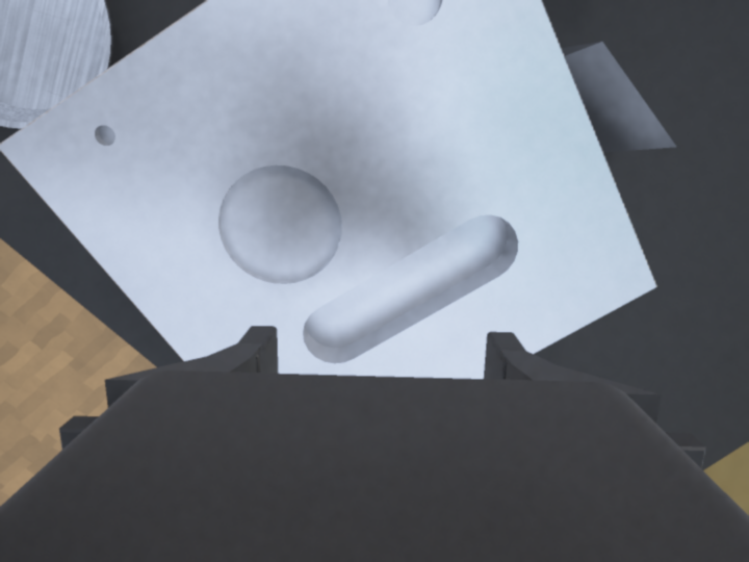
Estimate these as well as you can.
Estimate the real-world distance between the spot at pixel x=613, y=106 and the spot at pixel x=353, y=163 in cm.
13.2
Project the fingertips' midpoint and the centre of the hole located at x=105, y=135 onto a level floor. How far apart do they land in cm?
11.3
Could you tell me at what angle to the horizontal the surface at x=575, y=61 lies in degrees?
76
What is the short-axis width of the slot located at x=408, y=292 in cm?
2.8
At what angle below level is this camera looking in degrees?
68
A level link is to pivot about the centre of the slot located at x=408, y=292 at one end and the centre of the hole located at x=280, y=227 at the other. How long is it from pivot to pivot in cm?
5.8
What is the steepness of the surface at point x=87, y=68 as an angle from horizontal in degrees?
0
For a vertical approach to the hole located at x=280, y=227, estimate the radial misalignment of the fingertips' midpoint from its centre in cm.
4.5
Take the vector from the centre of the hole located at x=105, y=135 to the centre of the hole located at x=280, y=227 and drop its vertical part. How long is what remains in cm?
6.9
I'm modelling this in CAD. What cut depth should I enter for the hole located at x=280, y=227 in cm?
0.4
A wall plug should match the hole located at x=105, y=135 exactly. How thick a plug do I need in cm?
0.7
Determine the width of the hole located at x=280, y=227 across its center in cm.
4.7
